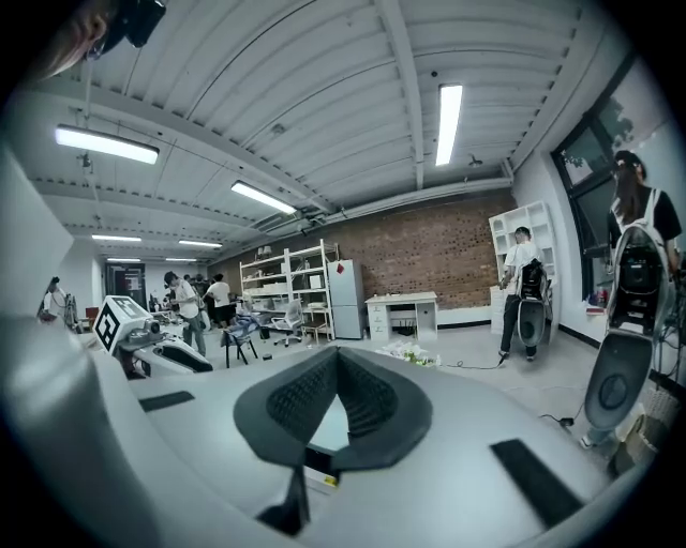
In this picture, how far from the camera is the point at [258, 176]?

223.9 cm

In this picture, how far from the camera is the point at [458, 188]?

244.2 cm

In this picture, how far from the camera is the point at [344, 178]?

265.6 cm

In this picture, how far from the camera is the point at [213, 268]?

614.0 cm

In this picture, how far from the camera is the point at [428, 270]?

296.1 cm

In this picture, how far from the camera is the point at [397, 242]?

323.4 cm

